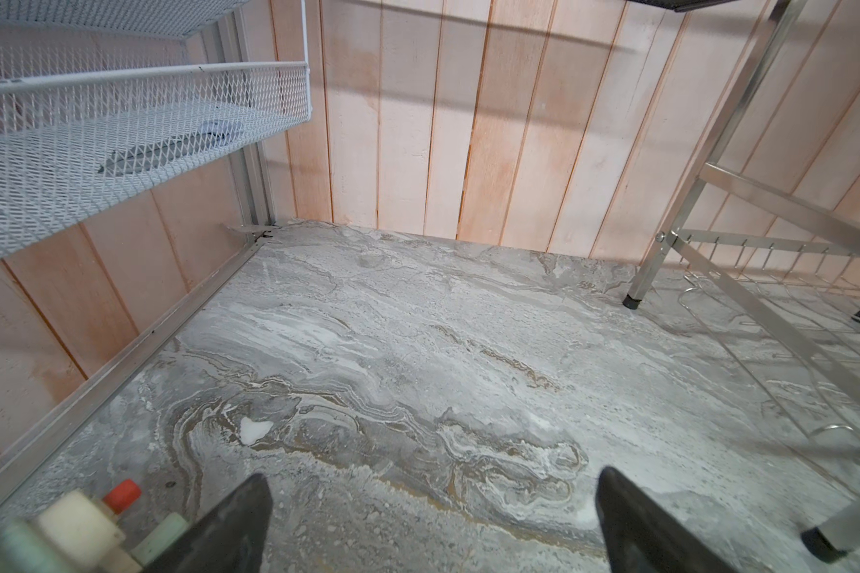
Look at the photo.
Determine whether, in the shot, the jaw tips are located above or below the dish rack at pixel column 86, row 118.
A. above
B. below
B. below
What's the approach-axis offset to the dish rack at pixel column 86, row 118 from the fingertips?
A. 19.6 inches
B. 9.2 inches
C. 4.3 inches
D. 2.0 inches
C. 4.3 inches
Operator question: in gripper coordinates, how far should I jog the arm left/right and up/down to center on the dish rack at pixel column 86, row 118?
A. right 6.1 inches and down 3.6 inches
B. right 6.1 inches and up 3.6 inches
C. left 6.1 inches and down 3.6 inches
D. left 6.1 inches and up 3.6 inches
D. left 6.1 inches and up 3.6 inches
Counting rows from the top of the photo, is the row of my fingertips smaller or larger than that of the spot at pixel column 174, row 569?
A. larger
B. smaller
B. smaller
